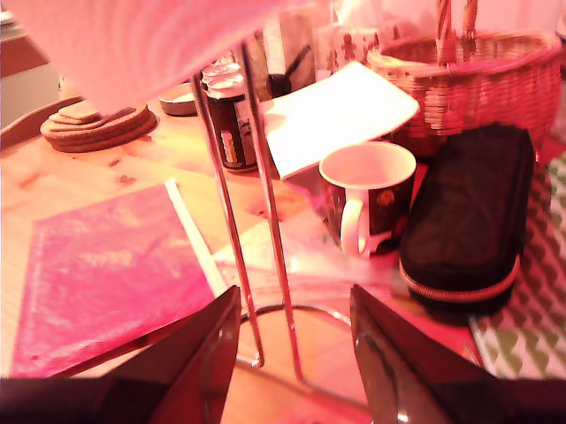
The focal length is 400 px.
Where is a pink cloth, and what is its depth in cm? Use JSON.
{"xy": [125, 50], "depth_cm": 9.7}
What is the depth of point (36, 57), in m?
0.743
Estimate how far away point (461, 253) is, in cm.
27.1
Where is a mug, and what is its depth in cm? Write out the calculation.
Pixel: (368, 177)
Edge pixels: (364, 142), (379, 243)
Apparent size = √((379 − 364)² + (243 − 142)²) = 102 px
Physical size ≈ 9.5 cm
Depth = focal length × physical size ÷ apparent size = 400 × 9.5 ÷ 102 = 37.3 cm
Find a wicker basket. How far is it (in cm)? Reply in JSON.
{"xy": [472, 79], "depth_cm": 40.8}
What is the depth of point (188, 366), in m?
0.083
